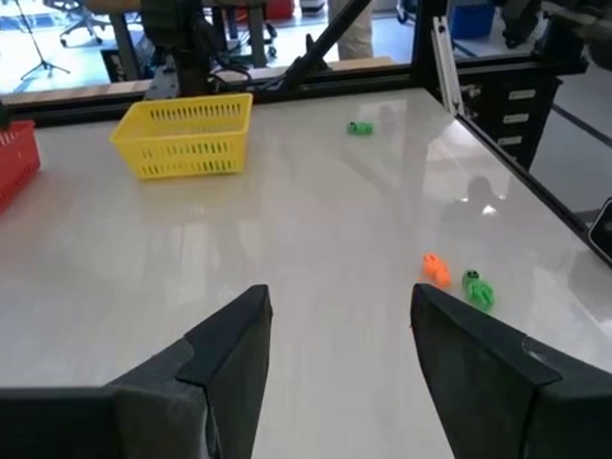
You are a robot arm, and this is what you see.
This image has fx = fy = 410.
Prompt: Give the depth of the point at (145,369) relative to the camera.
(a) 0.06 m
(b) 0.11 m
Response: (a) 0.06 m

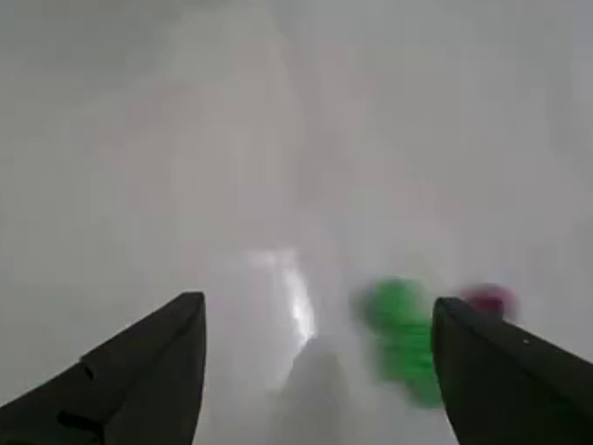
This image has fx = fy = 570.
Prompt: Give the depth of the point at (281,295) relative to the camera.
(a) 0.28 m
(b) 0.16 m
(c) 0.09 m
Response: (b) 0.16 m

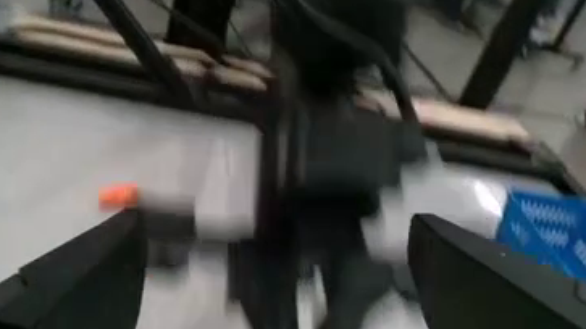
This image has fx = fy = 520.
Prompt: Give the depth of the point at (457,270) relative to the camera.
(a) 0.15 m
(b) 0.09 m
(c) 0.06 m
(d) 0.03 m
Response: (b) 0.09 m

